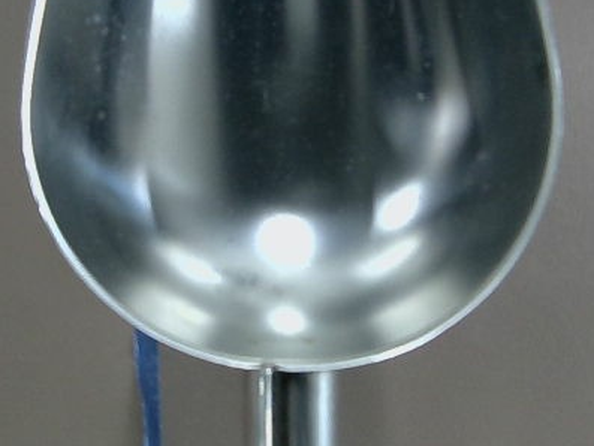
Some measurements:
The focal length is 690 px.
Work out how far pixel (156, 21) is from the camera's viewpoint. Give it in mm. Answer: 131 mm
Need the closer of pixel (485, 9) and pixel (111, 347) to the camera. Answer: pixel (485, 9)
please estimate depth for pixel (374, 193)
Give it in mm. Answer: 136 mm
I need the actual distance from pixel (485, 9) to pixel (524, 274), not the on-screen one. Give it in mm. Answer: 176 mm
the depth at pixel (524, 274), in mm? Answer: 283 mm
